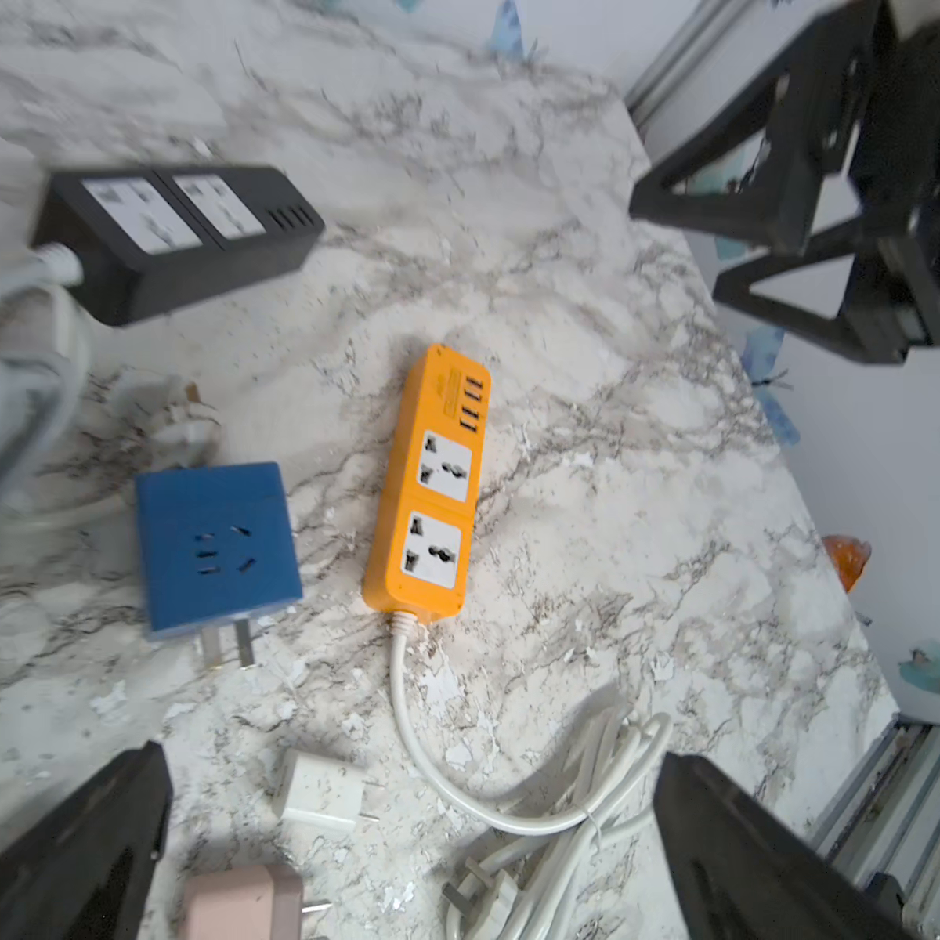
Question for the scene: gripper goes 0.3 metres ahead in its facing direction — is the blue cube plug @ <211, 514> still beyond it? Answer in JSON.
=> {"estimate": false}
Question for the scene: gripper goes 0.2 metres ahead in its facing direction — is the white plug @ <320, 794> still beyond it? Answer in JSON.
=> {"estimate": false}
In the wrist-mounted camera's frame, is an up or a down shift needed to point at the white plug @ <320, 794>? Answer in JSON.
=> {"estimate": "down"}
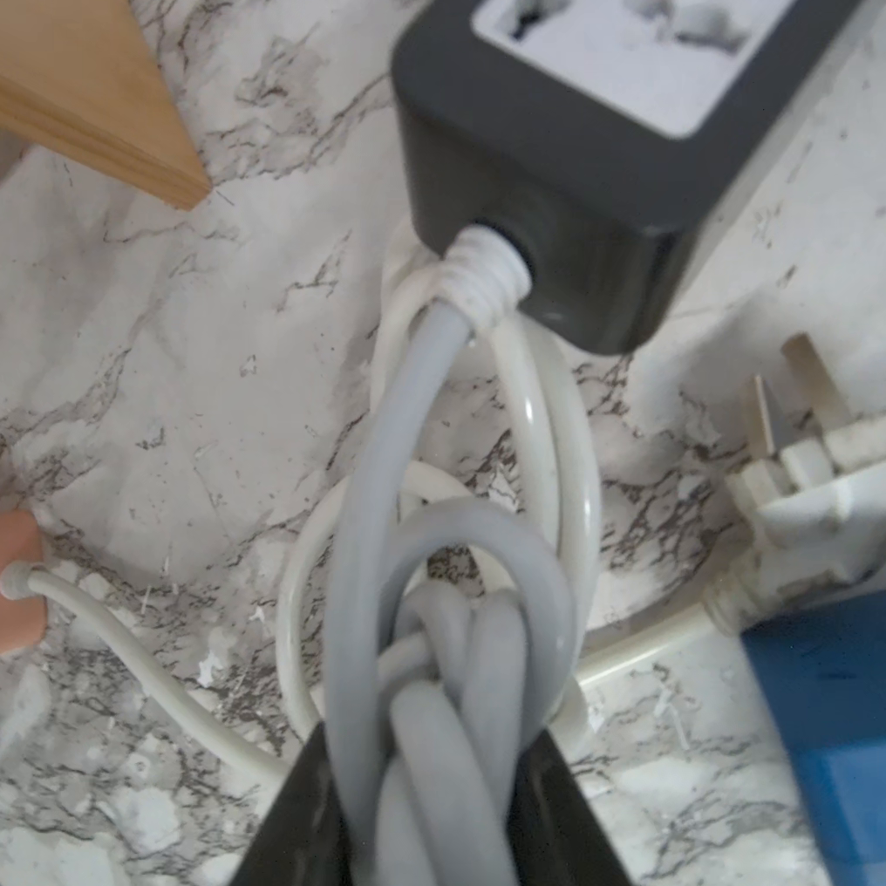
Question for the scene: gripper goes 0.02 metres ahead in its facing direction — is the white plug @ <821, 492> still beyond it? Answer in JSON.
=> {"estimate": true}
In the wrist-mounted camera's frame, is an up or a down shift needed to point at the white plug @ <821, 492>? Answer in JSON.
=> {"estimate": "up"}
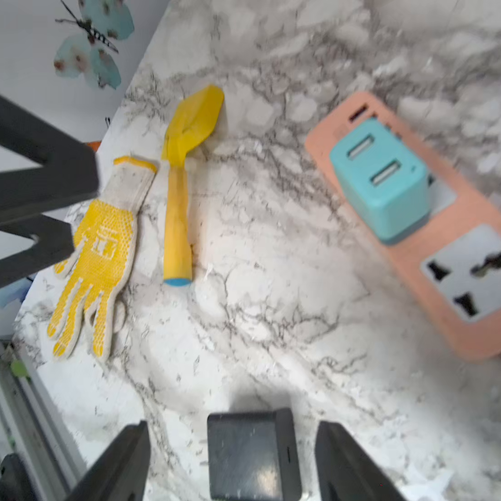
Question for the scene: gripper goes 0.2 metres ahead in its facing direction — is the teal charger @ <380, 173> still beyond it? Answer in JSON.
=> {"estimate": false}
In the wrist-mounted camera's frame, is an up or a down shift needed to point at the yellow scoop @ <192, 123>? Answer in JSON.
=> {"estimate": "up"}
